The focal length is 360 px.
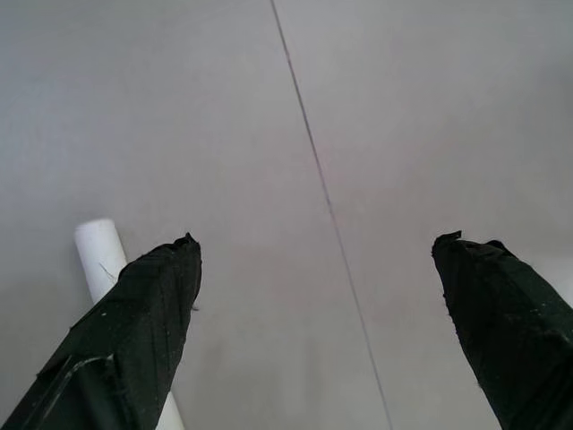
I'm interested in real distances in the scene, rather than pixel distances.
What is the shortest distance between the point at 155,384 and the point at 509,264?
0.08 meters

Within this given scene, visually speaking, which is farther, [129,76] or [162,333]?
[129,76]

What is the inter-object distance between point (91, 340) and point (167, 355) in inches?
0.86

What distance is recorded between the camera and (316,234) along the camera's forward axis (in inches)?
11.95

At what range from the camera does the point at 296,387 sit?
273 millimetres

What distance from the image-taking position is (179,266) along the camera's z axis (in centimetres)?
8.6

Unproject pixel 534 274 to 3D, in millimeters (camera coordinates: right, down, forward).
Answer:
(51, 13, 73)

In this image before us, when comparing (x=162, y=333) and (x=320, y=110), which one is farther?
(x=320, y=110)

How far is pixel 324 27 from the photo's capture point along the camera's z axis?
34.0 centimetres

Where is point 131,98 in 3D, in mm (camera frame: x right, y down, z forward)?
(-111, -81, 256)

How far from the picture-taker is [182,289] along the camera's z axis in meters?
0.09

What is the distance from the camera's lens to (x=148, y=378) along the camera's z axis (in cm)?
6.8

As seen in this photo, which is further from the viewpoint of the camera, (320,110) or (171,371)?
(320,110)

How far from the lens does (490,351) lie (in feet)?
0.24

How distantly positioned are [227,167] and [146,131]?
6.4cm

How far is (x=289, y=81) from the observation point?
1.039 ft

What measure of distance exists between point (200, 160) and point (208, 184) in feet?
0.06

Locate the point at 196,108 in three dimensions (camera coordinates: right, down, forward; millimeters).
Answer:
(-69, -79, 278)

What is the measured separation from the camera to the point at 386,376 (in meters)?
0.31

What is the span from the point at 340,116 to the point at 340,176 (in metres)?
0.06

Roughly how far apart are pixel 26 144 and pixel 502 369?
26.2cm
